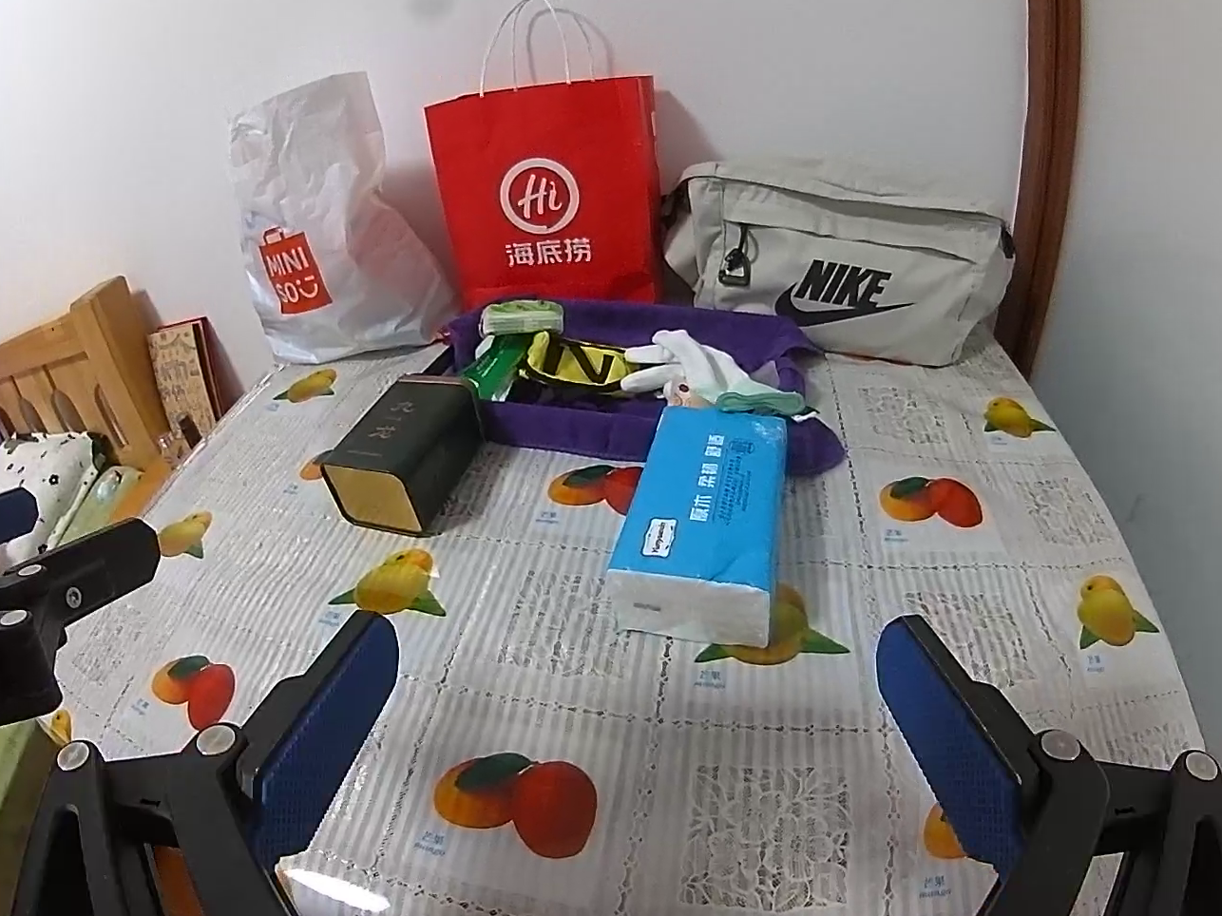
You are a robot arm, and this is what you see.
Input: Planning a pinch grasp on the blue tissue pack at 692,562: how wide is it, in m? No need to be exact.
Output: 0.08 meters
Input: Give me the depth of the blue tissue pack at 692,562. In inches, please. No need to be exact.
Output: 12 inches
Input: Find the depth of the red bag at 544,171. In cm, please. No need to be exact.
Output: 55 centimeters
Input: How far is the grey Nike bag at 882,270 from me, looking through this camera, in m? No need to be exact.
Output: 0.52 meters
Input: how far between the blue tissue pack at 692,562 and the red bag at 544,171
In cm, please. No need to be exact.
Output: 44 centimeters
